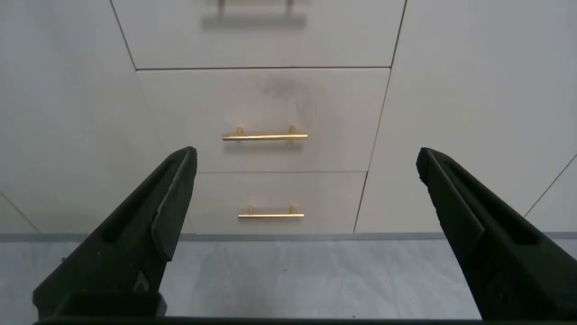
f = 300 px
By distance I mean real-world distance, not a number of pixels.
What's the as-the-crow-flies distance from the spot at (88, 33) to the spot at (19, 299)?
72cm.

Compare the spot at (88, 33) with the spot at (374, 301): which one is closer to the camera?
The spot at (88, 33).

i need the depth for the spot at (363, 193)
65cm.

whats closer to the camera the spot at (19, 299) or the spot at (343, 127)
The spot at (343, 127).

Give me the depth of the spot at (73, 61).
43cm.

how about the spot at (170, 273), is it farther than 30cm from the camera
Yes.

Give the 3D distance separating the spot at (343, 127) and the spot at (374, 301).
43cm.

